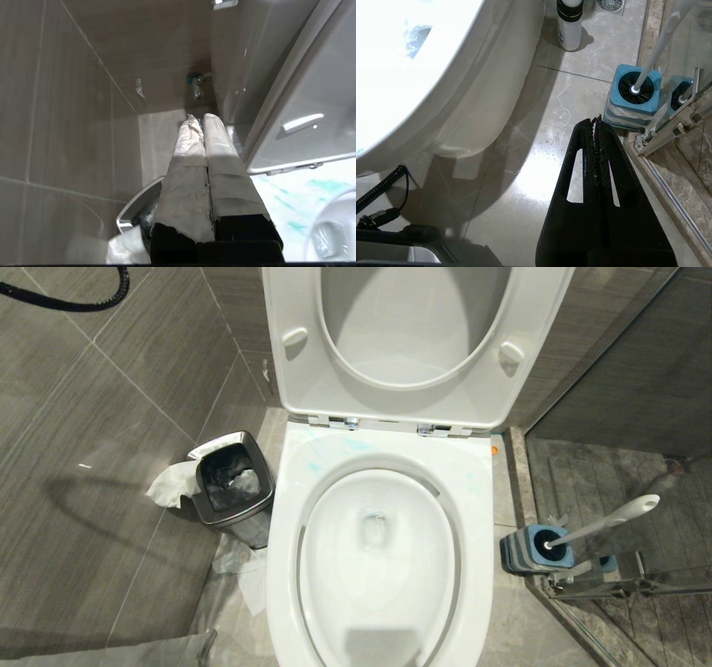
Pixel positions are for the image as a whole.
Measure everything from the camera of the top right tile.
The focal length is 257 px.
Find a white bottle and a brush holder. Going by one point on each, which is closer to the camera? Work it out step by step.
White bottle: at (570, 22), depth ≈ 61.4 cm
Brush holder: at (635, 92), depth ≈ 53.5 cm
Depths: 53.5 < 61.4
Answer: brush holder
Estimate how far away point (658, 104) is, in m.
0.515
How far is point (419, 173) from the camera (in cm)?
65.0
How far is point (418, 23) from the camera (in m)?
0.505
